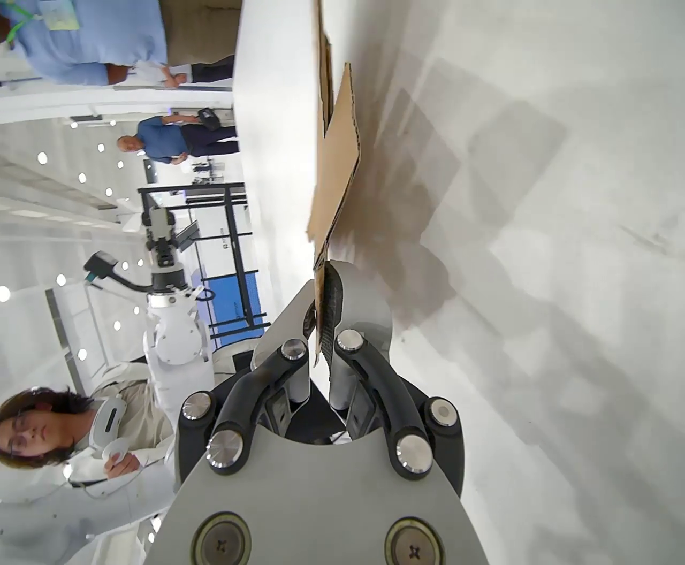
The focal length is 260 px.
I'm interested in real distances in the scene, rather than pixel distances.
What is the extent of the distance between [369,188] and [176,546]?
0.534 ft

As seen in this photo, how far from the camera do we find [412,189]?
0.404 ft

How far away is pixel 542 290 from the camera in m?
0.076

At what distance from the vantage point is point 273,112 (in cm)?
32.8

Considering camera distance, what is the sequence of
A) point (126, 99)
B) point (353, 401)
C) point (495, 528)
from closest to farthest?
point (353, 401) → point (495, 528) → point (126, 99)

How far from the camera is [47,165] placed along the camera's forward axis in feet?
11.013

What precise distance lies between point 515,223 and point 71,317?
590.9 cm

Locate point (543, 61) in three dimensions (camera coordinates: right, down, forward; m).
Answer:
(0.060, -0.059, 0.062)

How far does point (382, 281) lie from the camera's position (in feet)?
0.539

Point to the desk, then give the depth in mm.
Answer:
[535,214], 74 mm

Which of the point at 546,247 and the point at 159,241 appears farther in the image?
the point at 159,241

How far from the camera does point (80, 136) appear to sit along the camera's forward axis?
3784mm

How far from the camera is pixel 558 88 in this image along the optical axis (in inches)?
2.40

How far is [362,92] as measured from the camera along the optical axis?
14.3cm

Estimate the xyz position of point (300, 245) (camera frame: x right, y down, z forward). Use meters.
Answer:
(-0.036, -0.039, 0.333)

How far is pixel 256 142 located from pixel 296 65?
270 mm

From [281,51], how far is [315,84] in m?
0.103

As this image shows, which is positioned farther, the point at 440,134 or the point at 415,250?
the point at 415,250

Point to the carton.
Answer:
(334, 172)
